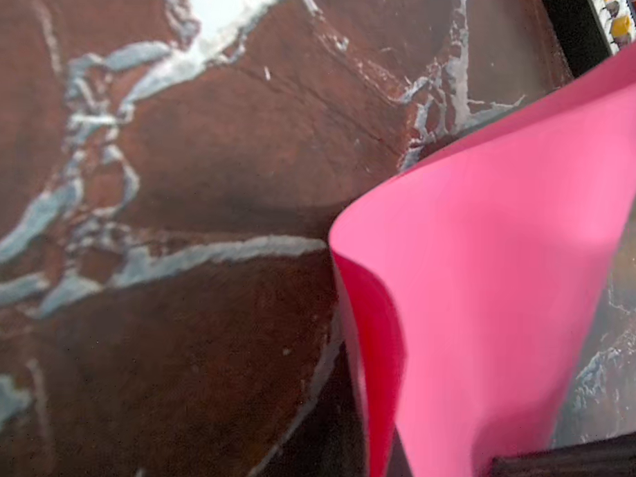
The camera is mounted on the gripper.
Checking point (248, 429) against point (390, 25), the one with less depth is point (248, 429).
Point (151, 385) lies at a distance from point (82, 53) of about 52 mm.
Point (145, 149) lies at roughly 82 mm from the camera.
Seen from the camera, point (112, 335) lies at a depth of 78 mm.
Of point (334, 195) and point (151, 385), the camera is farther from point (334, 195).
